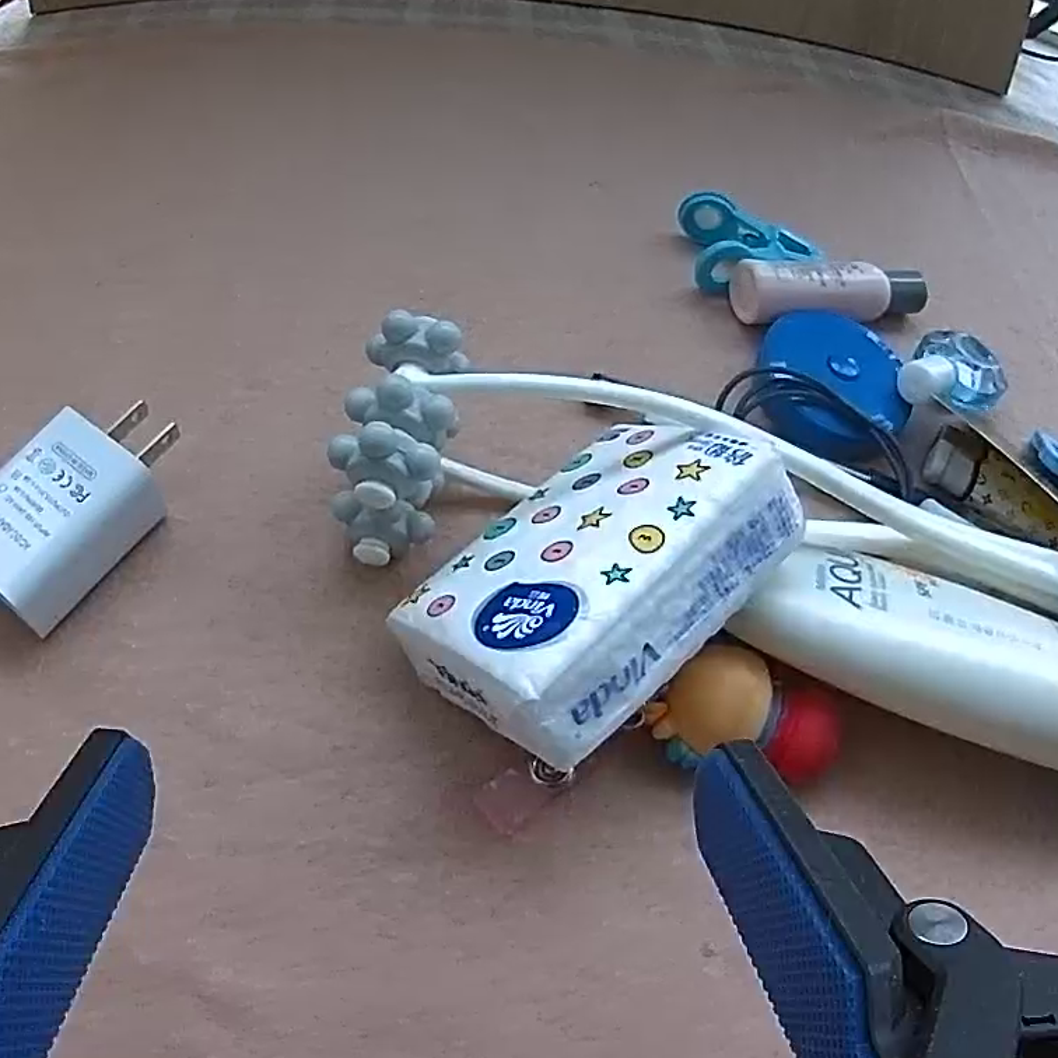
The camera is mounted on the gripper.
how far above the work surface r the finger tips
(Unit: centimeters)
The drop is 5.4cm.

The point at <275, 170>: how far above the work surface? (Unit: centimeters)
It's 0.0cm up.

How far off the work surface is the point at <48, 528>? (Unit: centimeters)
It's 2.2cm up.

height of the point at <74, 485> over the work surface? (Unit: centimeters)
Its height is 2.3cm.

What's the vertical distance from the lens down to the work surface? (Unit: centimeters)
It's 18.3cm up.

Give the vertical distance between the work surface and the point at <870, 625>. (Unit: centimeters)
It's 3.0cm up.

